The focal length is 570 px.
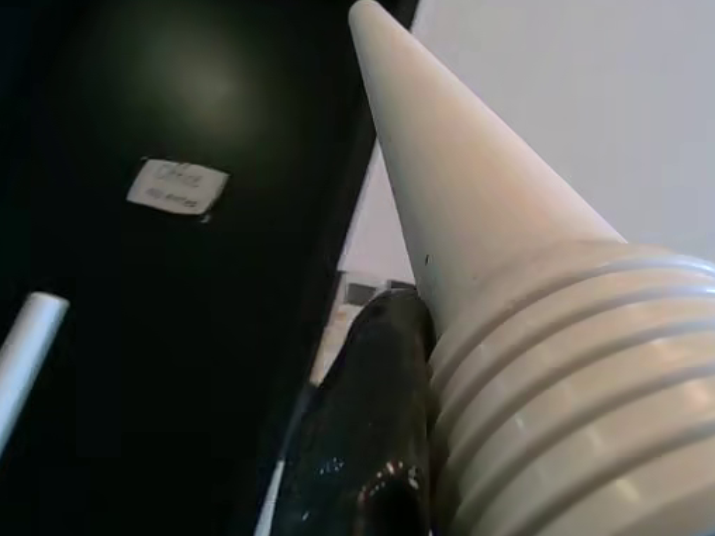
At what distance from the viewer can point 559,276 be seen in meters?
0.065

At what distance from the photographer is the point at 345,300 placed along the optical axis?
641 mm

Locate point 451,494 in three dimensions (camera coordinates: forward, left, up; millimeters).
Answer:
(67, -11, -26)

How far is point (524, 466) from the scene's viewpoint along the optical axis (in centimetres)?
6.5

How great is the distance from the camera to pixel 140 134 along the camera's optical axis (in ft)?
3.012

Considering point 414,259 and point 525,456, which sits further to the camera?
point 414,259

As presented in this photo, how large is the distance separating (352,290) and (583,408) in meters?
0.580

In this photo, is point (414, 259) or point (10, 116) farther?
point (10, 116)

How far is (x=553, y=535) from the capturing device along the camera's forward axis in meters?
0.061

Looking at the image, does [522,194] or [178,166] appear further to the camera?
[178,166]

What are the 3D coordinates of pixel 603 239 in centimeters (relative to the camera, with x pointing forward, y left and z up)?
(7.3, -3.2, 0.4)

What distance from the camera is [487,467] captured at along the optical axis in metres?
0.065

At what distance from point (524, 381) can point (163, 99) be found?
972 mm

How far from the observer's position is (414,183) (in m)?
0.099

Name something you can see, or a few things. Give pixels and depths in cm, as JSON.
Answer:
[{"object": "loose tapered white leg", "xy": [504, 256], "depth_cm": 7.6}]

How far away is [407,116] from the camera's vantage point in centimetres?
10.9

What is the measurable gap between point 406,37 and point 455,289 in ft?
0.257
